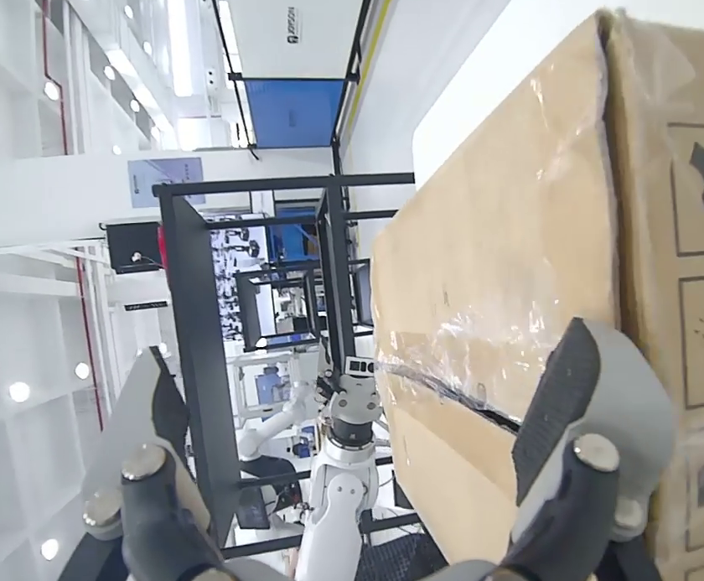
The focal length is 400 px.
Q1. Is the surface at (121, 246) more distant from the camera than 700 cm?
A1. No.

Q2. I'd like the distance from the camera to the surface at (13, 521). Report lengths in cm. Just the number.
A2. 392.6

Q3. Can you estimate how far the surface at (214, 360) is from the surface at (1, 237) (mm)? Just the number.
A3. 3723

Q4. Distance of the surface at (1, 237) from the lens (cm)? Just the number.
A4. 352.2

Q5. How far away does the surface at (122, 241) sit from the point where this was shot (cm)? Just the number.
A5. 360.3

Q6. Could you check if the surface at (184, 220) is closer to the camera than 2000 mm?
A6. Yes.

